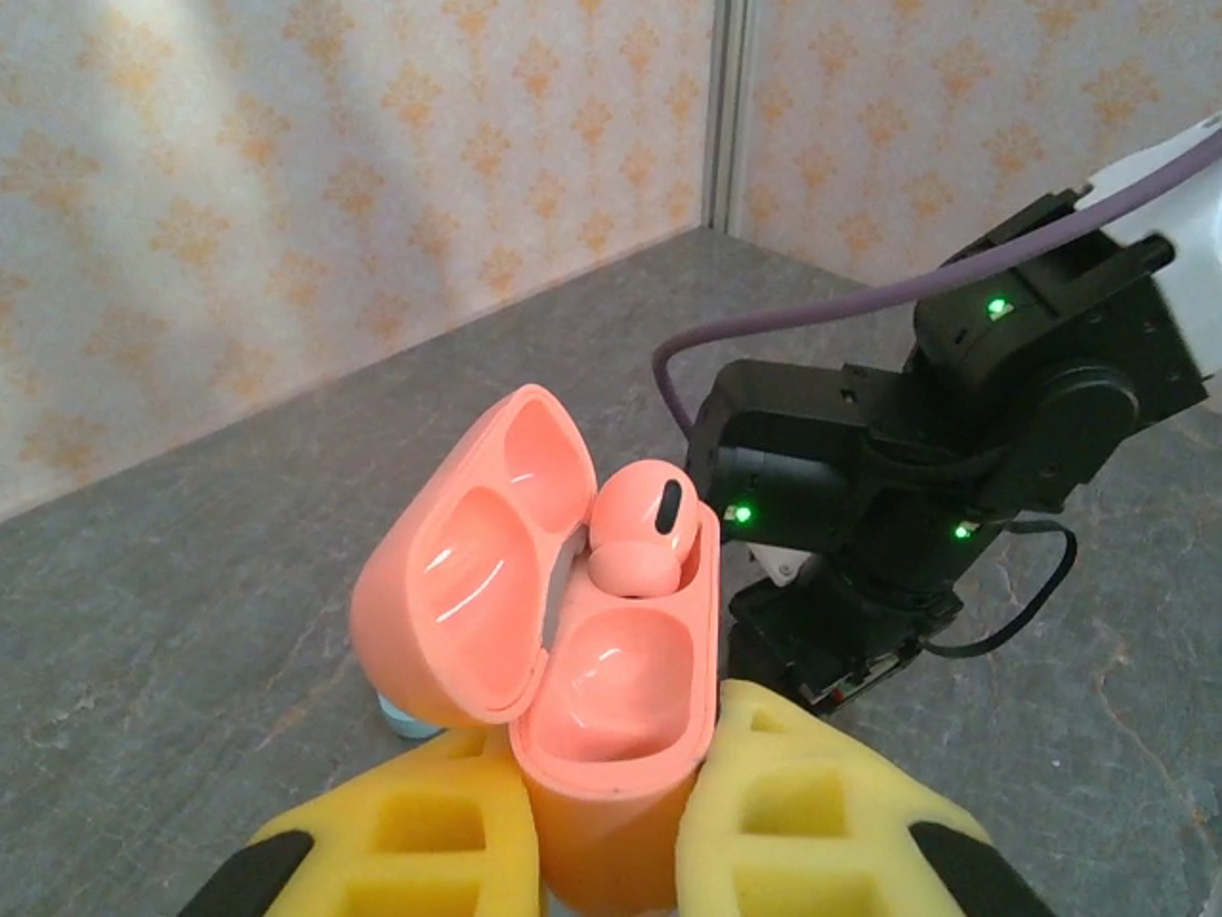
If I'm looking through this camera, how far away is the twin earbud at column 642, row 516? Round it. Say it as you would aloud.
ten centimetres
